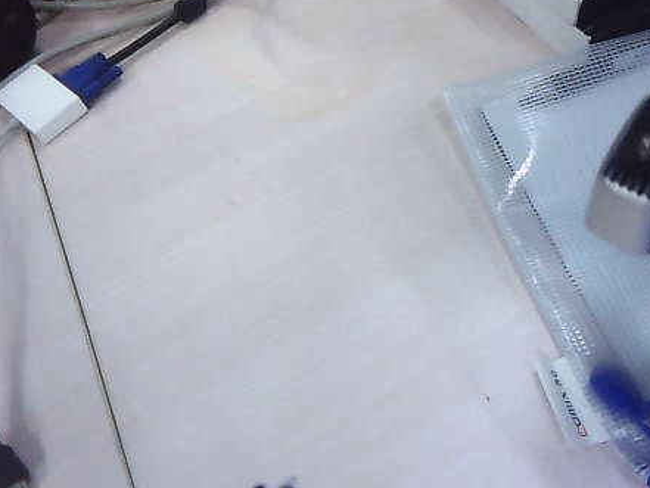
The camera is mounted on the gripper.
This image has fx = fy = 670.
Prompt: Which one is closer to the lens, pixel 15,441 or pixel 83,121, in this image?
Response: Pixel 15,441

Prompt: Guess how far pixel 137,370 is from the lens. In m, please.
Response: Approximately 0.342 m

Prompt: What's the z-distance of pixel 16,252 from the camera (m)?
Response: Approximately 0.403 m

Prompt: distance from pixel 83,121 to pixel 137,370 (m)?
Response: Approximately 0.200 m

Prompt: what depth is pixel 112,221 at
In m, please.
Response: Approximately 0.402 m

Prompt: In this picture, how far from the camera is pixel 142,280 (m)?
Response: Approximately 0.374 m

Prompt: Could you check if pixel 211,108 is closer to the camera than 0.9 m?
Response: Yep

